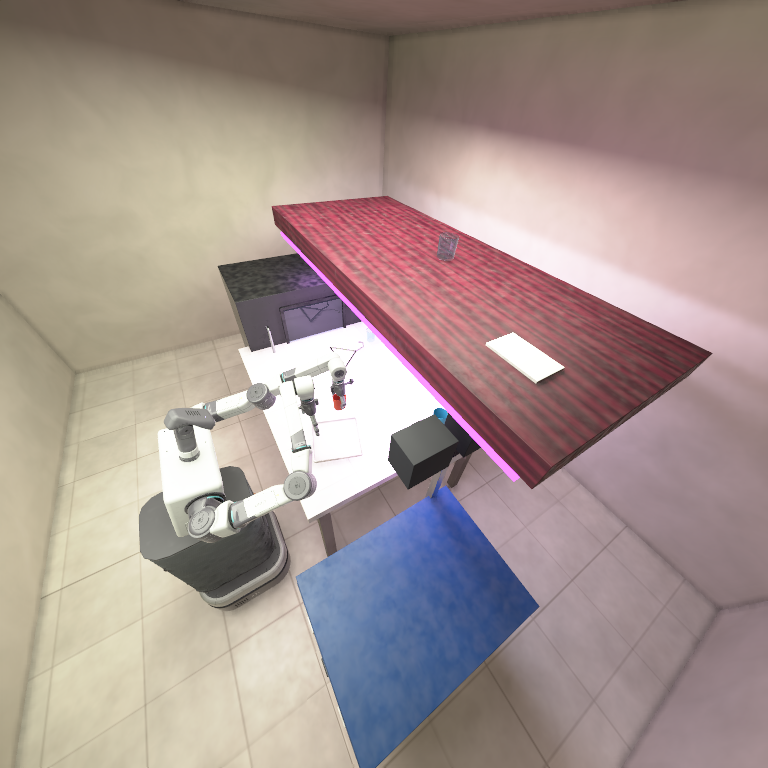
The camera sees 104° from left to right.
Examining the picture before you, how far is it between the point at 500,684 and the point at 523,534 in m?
0.868

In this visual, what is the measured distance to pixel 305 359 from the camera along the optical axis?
2.130 meters

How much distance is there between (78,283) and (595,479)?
4.700m

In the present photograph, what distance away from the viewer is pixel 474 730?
1490 millimetres

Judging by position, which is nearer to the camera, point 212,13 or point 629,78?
point 629,78

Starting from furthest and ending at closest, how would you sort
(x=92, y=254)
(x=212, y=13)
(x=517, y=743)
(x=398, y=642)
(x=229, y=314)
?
(x=229, y=314) → (x=92, y=254) → (x=212, y=13) → (x=517, y=743) → (x=398, y=642)

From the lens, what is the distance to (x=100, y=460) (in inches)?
94.32

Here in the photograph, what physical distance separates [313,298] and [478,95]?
190.0cm

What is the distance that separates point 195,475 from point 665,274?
2.455 metres

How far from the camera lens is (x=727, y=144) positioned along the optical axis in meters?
1.288

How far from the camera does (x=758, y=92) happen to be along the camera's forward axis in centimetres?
118.3

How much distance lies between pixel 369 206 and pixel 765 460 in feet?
9.030

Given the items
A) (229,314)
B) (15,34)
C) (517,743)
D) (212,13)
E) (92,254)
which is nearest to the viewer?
(517,743)

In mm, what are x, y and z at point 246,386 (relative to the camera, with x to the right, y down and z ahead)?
(-1424, 26, 3063)

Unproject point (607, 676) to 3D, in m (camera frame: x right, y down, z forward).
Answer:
(1.255, 1.642, 1.660)

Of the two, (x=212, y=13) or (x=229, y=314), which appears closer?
(x=212, y=13)

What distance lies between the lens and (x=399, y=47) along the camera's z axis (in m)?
2.603

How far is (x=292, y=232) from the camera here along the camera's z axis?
1845 mm

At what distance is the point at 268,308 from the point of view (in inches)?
79.12

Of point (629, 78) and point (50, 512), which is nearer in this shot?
point (629, 78)

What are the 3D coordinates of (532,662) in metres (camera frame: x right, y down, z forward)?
(0.846, 1.586, 1.684)

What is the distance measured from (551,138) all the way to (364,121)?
78.79 inches

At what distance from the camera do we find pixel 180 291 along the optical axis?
3065 millimetres
